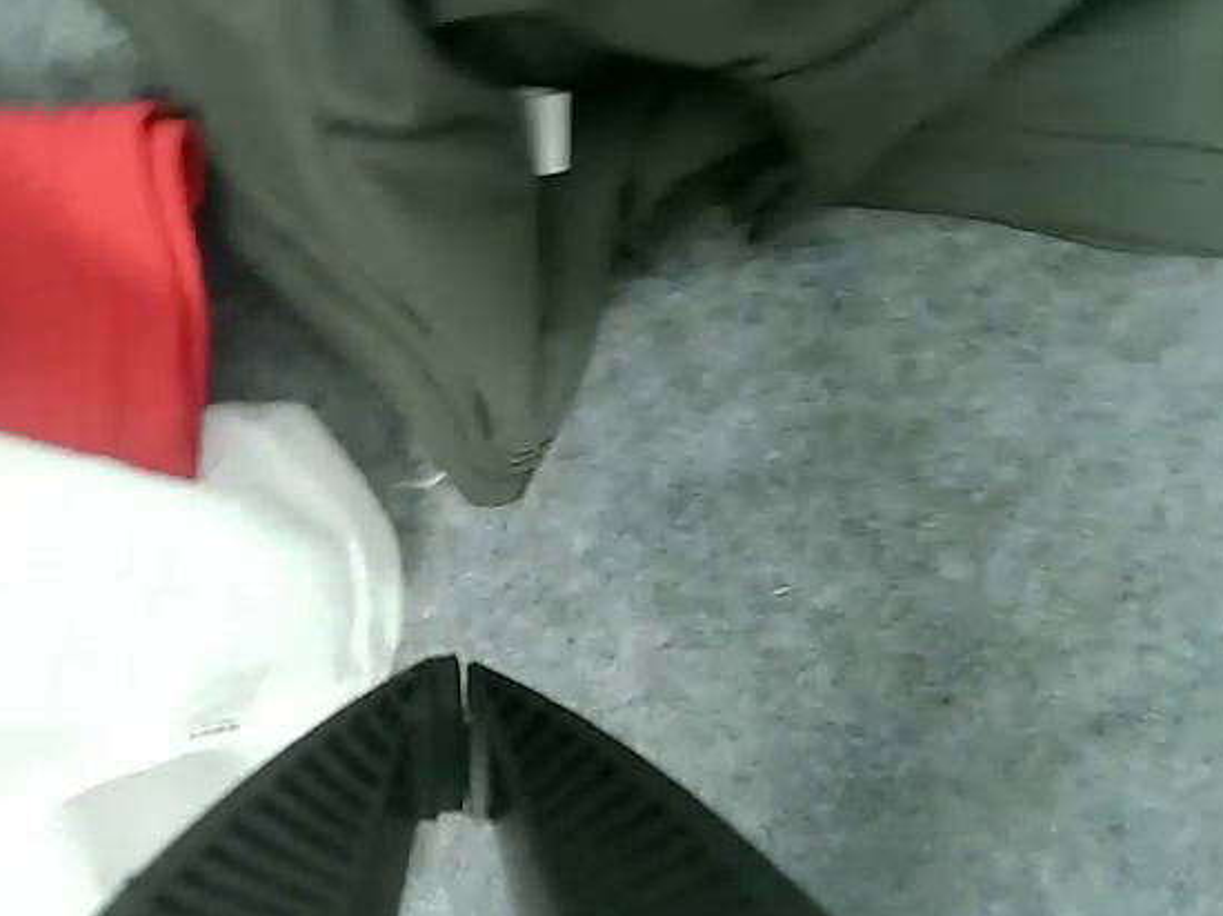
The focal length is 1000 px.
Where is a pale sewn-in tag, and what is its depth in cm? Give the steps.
Position in the image: (545, 130)
Edge pixels: (544, 87), (544, 176)
Apparent size = 176 - 87 = 89 px
Physical size ~ 1.4 cm
Depth = focal length * physical size / apparent size = 1000 * 1.4 / 89 = 15.7 cm
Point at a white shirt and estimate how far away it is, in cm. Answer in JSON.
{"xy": [38, 623], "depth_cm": 15.2}
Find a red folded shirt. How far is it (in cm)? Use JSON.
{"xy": [3, 270], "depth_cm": 18.1}
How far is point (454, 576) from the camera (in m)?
0.231
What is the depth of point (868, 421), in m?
0.220
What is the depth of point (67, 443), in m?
0.182
